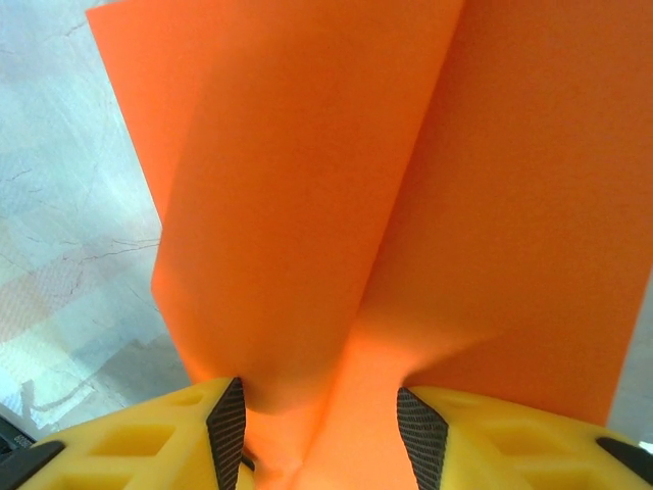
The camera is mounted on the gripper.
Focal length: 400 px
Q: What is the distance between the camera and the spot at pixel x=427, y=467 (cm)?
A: About 7.9cm
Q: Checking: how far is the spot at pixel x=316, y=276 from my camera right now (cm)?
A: About 7.9cm
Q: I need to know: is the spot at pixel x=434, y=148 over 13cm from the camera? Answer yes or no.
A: No
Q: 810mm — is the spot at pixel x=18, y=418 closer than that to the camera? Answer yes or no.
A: Yes
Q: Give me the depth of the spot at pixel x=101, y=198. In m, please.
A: About 0.115m
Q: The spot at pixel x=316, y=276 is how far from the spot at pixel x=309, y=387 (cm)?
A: About 2.9cm
